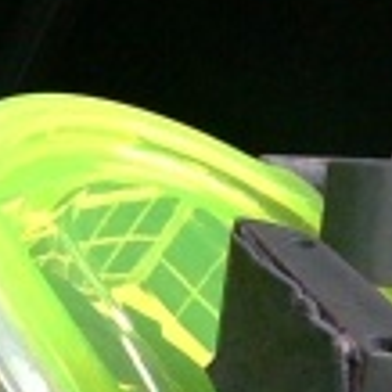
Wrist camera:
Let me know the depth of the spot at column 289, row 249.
It's roughly 10.3 cm from the lens.
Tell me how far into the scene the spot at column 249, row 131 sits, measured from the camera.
I'd say 130.6 cm.
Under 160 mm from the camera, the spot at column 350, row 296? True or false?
True
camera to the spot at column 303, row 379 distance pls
The camera is 8.8 cm from the spot at column 303, row 379.
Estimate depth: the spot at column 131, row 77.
Approximately 141.1 cm.
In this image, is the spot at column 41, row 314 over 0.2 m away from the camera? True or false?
False
